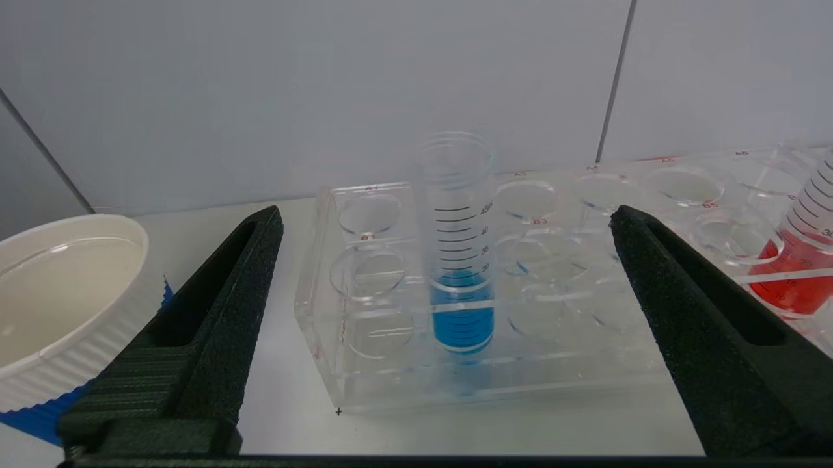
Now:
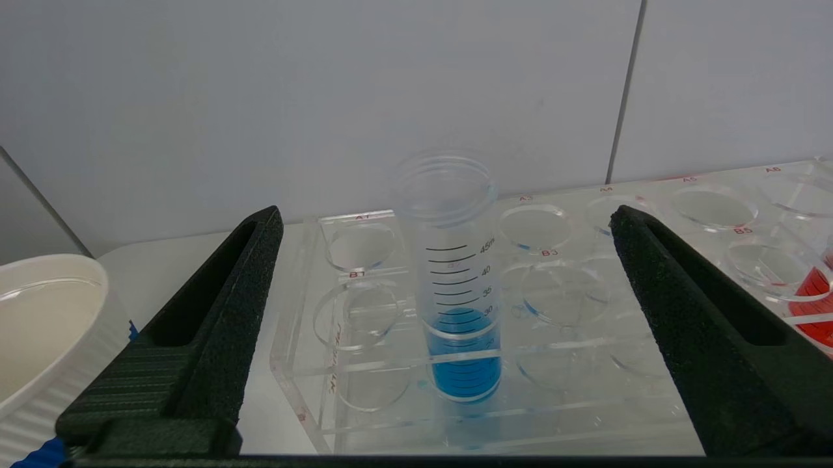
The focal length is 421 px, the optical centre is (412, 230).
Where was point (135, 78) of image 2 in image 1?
[156, 51]
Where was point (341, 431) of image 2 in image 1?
[351, 375]
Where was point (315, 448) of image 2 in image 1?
[327, 391]
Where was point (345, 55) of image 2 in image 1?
[357, 35]
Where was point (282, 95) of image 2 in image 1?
[296, 71]
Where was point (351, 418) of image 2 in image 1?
[362, 364]
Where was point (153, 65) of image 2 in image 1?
[174, 40]
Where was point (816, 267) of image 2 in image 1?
[771, 239]
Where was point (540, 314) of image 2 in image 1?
[530, 272]
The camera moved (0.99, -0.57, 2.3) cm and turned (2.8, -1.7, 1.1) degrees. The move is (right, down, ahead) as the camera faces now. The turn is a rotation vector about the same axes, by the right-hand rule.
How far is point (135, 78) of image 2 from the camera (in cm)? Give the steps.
Same point in image 1: (156, 51)
Lens distortion: small
Without the rotation = (156, 51) rotated by (-2.8, 1.7, -1.1) degrees = (174, 82)
Disparity in x = 174 - 135 = 39 px
Pixels from centre = 174 - 412 = -238 px
Depth = (focal length × move right - pixels from centre × move ahead) / disparity = (421 × 0.99 - (-238) × 2.3) / 39 = (416.79 - (-547.4)) / 39 = 964.19 / 39 = 24.7 cm
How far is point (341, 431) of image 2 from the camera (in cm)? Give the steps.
Same point in image 1: (351, 375)
Lens distortion: small
Without the rotation = (351, 375) rotated by (-2.8, 1.7, -1.1) degrees = (366, 399)
Disparity in y = 399 - 431 = -32 px
Pixels from centre = 399 - 230 = 169 px
Depth = (focal length × move down - pixels from centre × move ahead) / disparity = (421 × (-0.57) - 169 × 2.3) / (-32) = (-239.97 - 388.7) / (-32) = -628.67 / (-32) = 19.6 cm
